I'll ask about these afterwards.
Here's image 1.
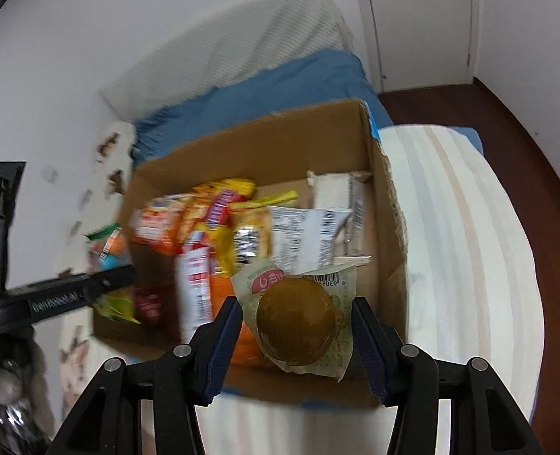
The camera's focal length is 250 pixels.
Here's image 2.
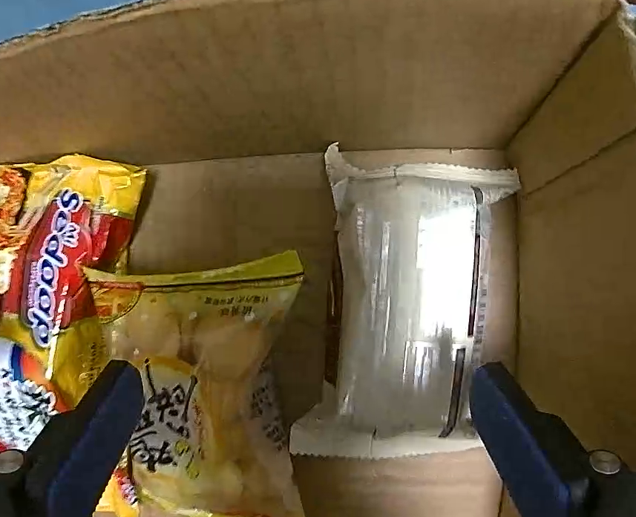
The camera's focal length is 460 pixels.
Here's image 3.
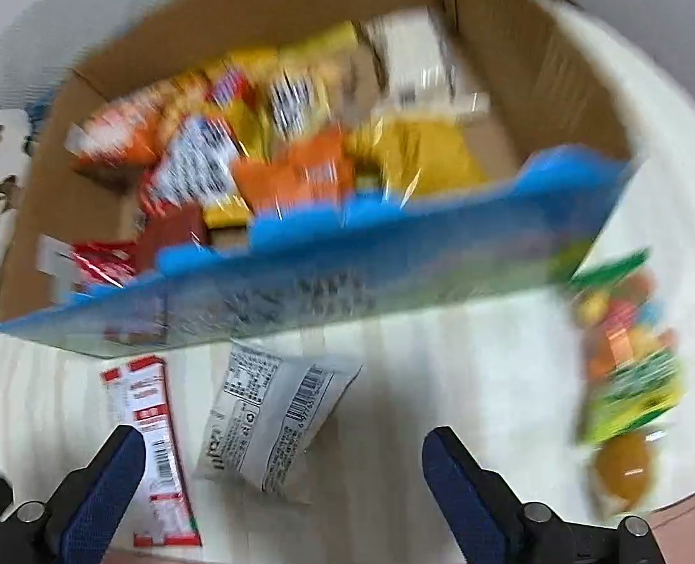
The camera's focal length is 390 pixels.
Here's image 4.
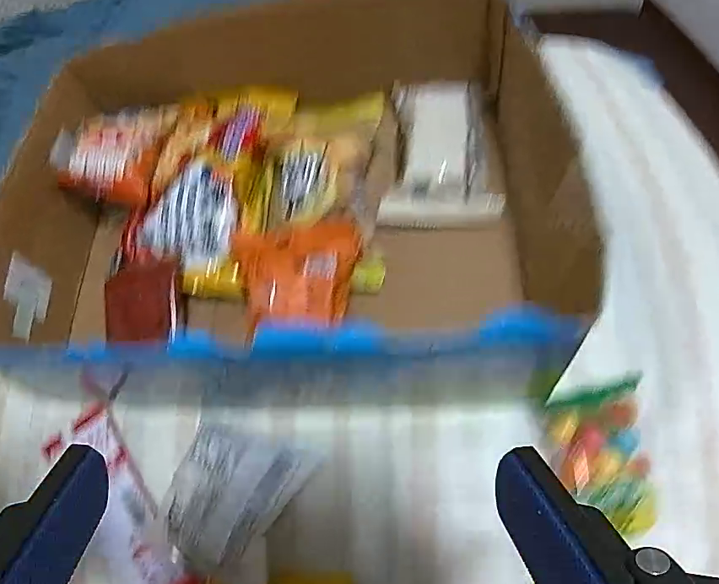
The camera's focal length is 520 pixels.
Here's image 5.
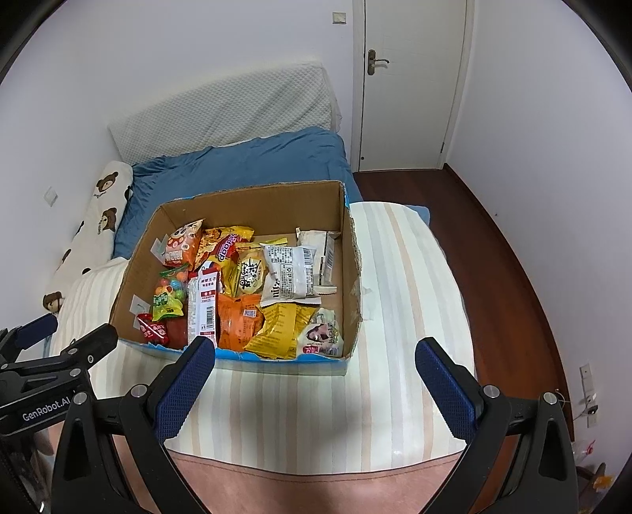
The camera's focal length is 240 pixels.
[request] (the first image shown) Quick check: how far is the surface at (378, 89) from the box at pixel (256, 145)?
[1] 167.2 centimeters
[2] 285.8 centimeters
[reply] 1
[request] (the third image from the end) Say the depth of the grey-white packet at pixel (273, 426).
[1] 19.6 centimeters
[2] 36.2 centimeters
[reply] 1
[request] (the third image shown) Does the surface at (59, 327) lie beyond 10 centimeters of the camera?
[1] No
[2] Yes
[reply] 2
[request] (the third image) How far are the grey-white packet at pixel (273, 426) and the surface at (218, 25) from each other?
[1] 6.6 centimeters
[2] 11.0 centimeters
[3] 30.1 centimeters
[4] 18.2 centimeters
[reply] 3
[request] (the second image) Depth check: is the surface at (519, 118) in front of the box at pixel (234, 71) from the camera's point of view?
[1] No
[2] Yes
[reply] 1
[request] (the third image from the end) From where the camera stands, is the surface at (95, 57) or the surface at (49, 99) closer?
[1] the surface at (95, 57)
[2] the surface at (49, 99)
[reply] 1
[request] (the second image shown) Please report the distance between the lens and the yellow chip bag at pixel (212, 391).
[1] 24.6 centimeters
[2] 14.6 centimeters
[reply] 2
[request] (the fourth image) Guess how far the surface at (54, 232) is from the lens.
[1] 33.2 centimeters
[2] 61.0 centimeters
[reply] 1
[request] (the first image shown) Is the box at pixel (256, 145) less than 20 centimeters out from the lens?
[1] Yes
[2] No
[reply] 2
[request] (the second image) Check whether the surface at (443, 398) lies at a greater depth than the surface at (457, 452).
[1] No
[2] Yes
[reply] 1
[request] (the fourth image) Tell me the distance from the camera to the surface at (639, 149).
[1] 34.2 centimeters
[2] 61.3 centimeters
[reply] 1
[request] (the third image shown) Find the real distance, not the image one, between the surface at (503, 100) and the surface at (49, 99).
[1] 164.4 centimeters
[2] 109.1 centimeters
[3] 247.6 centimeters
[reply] 1
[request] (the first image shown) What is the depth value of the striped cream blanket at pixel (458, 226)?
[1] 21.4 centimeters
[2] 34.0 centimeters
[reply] 1
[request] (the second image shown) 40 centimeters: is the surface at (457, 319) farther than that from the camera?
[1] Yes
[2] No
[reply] 2
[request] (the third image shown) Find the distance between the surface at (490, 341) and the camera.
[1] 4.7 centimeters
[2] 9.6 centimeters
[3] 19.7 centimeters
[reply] 3
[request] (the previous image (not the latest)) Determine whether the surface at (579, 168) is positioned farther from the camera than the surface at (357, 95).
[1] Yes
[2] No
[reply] 2
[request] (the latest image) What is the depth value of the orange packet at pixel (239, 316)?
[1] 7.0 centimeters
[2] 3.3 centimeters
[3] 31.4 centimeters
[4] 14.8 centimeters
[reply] 3
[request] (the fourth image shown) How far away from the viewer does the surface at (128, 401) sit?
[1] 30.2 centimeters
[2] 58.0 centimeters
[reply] 1
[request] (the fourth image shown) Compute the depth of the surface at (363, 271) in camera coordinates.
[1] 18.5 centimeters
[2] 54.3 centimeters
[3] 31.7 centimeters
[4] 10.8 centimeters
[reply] 3
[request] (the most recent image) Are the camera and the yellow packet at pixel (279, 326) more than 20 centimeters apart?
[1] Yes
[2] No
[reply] 1
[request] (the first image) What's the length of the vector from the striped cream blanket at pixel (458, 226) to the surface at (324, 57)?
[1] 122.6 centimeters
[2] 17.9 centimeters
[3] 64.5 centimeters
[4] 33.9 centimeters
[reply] 1
